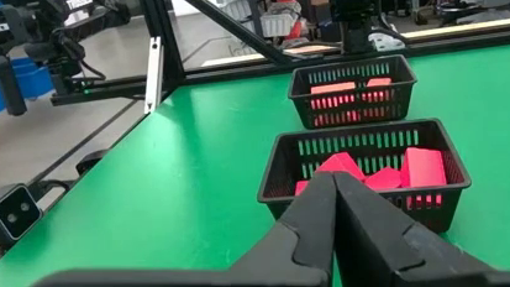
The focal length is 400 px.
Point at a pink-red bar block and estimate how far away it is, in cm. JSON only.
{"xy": [422, 173], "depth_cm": 30.5}
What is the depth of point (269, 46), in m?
0.71
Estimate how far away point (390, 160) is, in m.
0.37
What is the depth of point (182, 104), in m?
0.66
